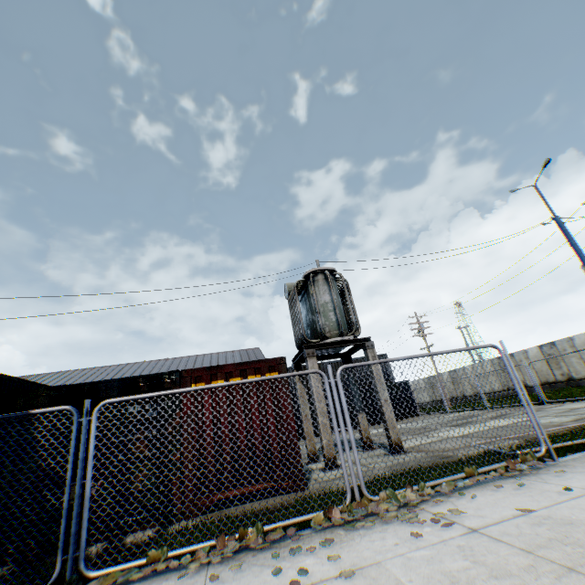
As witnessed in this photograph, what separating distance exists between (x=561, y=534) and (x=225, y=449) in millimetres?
5678

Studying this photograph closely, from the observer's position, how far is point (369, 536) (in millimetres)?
3590

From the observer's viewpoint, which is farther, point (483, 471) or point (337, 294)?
point (337, 294)

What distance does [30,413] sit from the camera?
4086 millimetres

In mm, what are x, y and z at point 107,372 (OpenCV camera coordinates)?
(-33381, 14424, 52750)

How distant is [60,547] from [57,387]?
3.83 metres

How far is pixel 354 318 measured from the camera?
34.0 ft

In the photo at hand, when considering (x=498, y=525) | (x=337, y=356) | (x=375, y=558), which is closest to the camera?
(x=375, y=558)

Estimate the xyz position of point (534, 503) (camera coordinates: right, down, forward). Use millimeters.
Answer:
(3021, 2632, 3654)

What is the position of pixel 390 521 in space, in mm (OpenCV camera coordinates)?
(1316, 3066, 3916)

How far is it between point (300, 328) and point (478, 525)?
790cm

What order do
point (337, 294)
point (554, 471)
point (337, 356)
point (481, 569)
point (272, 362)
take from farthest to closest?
point (337, 356)
point (337, 294)
point (272, 362)
point (554, 471)
point (481, 569)

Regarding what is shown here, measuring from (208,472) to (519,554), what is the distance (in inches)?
218

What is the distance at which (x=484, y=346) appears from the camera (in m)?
5.92

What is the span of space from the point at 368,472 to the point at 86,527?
19.1 ft

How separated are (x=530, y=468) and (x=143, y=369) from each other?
57.9m

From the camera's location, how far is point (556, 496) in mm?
3723

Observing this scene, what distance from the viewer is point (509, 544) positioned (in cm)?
284

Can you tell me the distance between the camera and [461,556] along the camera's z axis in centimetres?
279

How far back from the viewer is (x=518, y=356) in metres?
25.0

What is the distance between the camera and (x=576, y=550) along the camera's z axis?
254cm

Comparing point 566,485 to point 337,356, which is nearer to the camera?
point 566,485

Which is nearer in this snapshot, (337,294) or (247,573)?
(247,573)
